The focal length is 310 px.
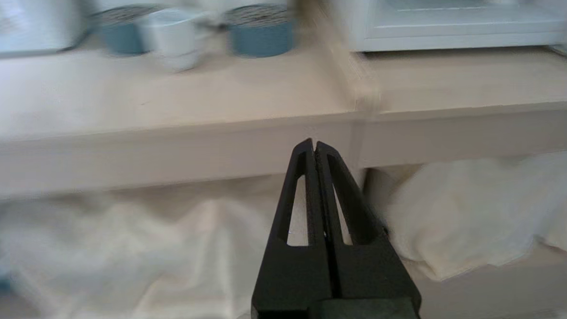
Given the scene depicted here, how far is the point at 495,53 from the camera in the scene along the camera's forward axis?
52.4 cm

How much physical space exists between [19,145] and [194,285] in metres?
0.46

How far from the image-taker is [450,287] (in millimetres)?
800

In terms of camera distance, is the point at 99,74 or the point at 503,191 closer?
the point at 99,74

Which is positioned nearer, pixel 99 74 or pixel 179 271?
pixel 99 74

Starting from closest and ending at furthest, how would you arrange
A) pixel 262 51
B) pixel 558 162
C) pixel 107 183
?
1. pixel 107 183
2. pixel 262 51
3. pixel 558 162

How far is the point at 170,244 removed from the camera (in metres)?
0.68

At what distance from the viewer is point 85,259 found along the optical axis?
69.4 cm

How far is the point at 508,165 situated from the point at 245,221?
571 millimetres

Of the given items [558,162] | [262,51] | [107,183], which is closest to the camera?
[107,183]

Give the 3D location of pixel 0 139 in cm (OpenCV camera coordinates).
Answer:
(-33.3, -2.3, 37.3)

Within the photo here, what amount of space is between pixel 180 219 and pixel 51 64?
357 millimetres

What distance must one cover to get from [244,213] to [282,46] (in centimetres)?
34.7

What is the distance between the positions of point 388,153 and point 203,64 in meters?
0.32

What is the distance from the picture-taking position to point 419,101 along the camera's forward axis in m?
0.42

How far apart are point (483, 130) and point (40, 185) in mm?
622

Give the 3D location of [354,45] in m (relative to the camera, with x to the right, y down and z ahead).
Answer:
(0.111, -0.179, 0.496)

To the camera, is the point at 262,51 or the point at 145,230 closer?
the point at 262,51

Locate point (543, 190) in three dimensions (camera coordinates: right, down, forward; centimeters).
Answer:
(57.9, 7.0, 68.6)

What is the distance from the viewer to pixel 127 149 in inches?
15.87

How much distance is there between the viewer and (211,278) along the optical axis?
0.70m

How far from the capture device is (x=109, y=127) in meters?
0.39

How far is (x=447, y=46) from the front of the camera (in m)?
0.51
